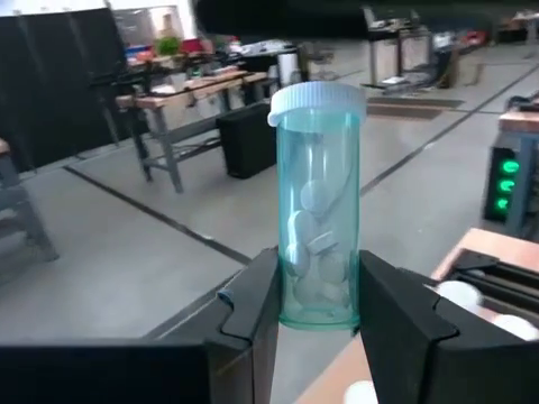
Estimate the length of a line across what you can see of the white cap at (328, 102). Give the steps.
Physical size ≈ 2.6 cm
Edge pixels: (270, 104), (366, 101)
Size in pixels = √((366 - 270)² + (104 - 101)²) = 96 px
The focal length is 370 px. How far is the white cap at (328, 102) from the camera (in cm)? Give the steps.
Distance = focal length × physical size / size in pixels = 370 × 2.6 / 96 = 10.0 cm
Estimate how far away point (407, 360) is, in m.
0.068
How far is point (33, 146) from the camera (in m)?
4.044
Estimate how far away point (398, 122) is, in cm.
422.5
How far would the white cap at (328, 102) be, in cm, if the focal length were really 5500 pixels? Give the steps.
Distance = focal length × physical size / size in pixels = 5500 × 2.6 / 96 = 149.0 cm
